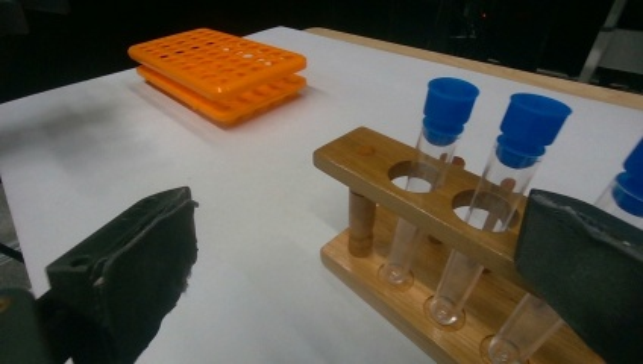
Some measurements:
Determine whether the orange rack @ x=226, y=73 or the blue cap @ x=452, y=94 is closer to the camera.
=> the blue cap
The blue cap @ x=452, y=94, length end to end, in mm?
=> 22 mm
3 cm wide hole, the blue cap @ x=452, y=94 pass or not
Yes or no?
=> yes
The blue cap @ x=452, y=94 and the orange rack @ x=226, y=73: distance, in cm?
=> 29.7 cm
